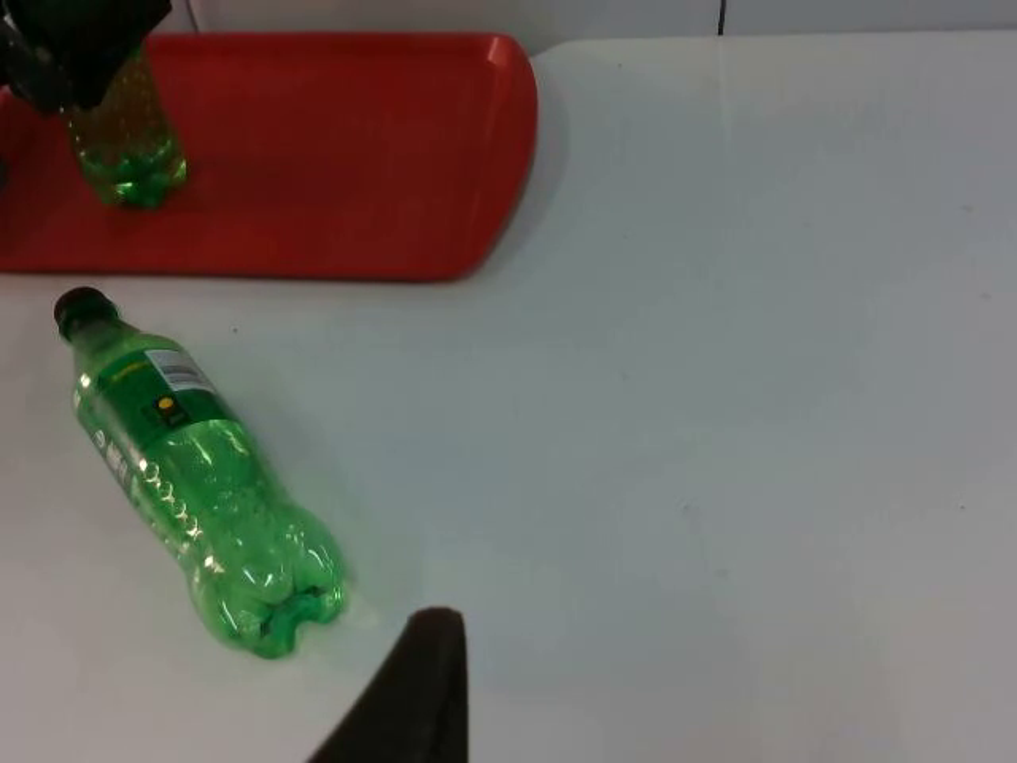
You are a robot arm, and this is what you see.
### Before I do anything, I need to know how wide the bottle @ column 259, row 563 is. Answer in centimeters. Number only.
6

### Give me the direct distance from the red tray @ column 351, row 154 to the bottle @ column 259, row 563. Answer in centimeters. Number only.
34

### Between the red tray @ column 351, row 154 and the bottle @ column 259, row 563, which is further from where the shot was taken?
red tray

